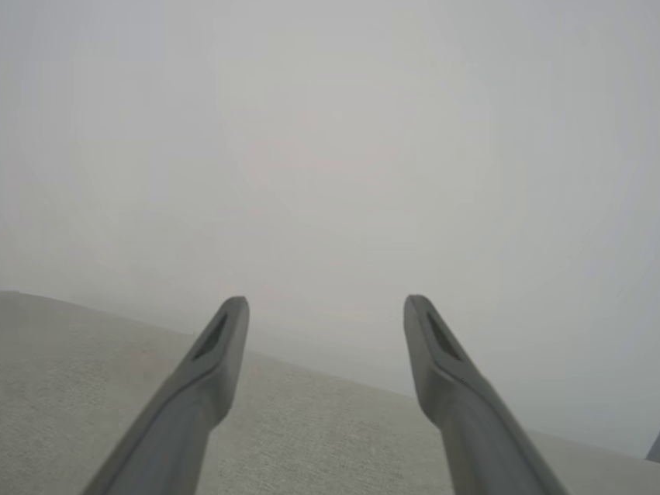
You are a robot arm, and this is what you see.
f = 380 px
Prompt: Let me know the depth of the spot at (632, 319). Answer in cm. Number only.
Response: 47.7

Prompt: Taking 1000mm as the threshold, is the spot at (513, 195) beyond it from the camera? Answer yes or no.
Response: No.

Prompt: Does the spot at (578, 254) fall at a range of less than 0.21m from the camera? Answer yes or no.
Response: No.

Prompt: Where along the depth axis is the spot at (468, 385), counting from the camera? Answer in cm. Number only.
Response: 7.6

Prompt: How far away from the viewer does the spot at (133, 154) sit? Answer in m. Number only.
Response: 0.578

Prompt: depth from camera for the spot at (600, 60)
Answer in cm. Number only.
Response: 41.5

